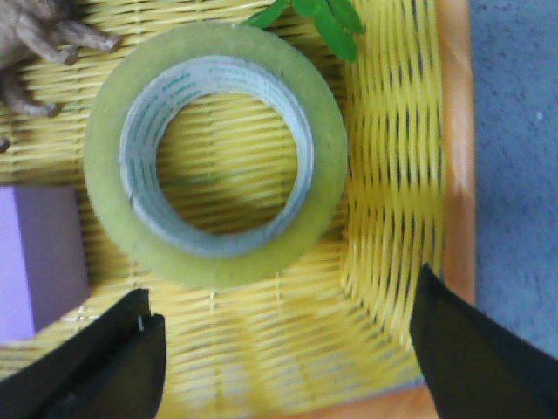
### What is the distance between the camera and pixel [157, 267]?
About 0.183 metres.

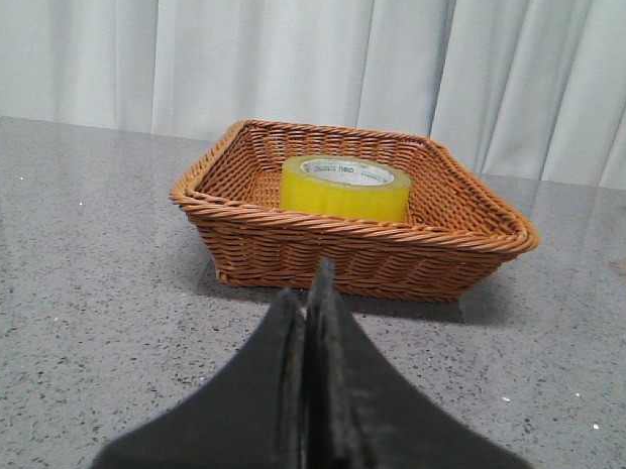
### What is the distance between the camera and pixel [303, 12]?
About 0.708 metres.

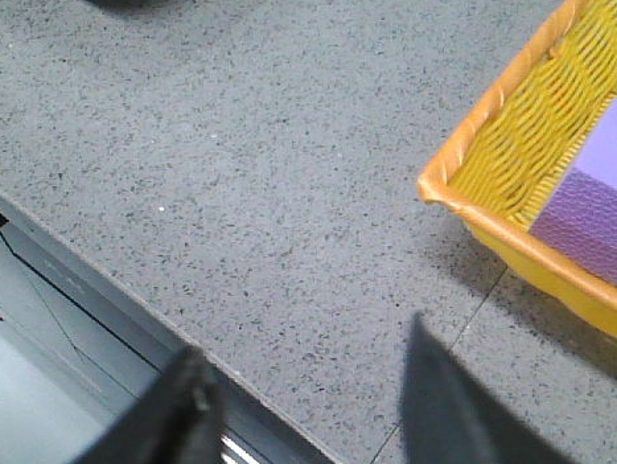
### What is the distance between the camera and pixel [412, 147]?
About 0.410 metres.

